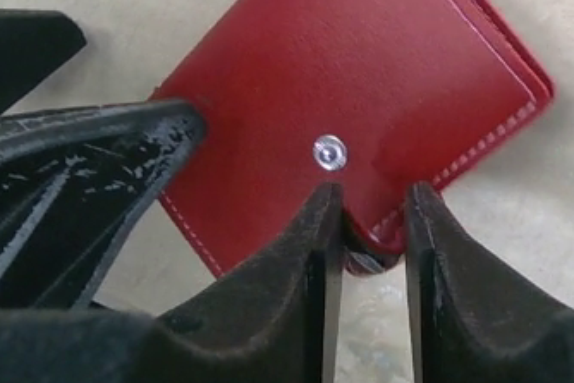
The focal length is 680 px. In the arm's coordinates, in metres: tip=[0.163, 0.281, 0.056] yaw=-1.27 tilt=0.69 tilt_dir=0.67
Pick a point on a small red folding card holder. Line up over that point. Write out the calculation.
Small red folding card holder: pixel (361, 69)
Spot straight below the gripper: (396, 171)
Error right in the image ≈ -0.009 m
Error up in the image ≈ 0.025 m
Image right, in the arm's axes = (cos(yaw), sin(yaw)) = (cos(-1.27), sin(-1.27)) = (0.296, -0.955)
Image up, in the arm's axes = (-sin(yaw), cos(yaw)) = (0.955, 0.296)
Move = error right × image right + error up × image up = -0.009 × (0.296, -0.955) + 0.025 × (0.955, 0.296) = (0.021, 0.016) m
New position = tip + move = (0.163, 0.281) + (0.021, 0.016) = (0.184, 0.297) m
Distance to move = √(0.021² + 0.016²) = 0.026 m
Already lined up (within 0.02 m)? 0.026 ≥ 0.02, so no
